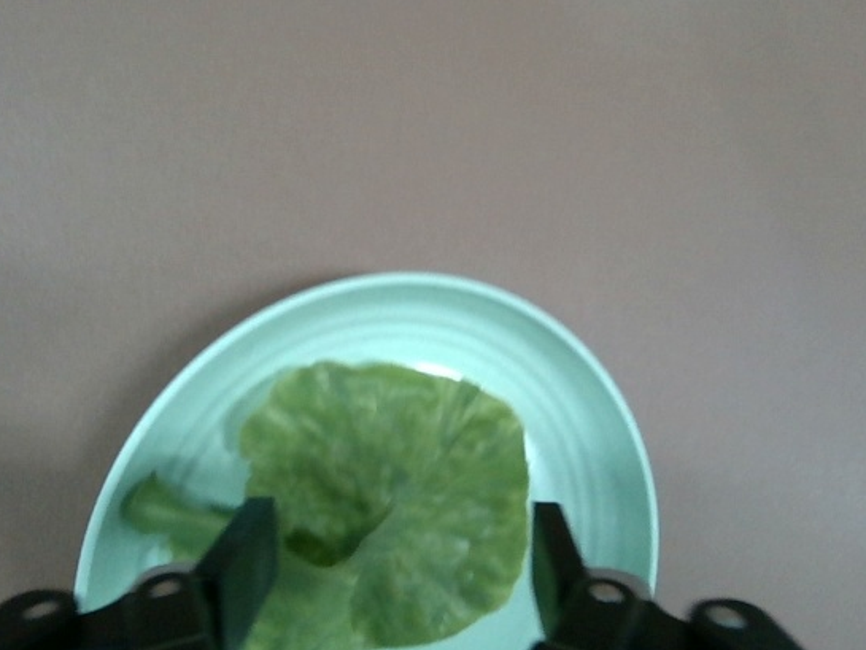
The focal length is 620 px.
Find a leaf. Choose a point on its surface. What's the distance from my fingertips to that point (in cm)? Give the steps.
Where the fingertips would meet: pixel (403, 544), depth ≈ 16.4 cm
Leaf: pixel (390, 488), depth ≈ 18.9 cm
Ahead = object depth − fingertip depth = 18.9 − 16.4 = 2.5 cm
Right of the fingertips ≈ -0.6 cm
Down from the fingertips ≈ -0.8 cm
Total distance = √(ahead² + right² + down²) = √(2.5² + (-0.6)² + (-0.8)²) = 2.7 cm
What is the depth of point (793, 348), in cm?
30.8
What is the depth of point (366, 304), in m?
0.207
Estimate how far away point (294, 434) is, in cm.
18.3
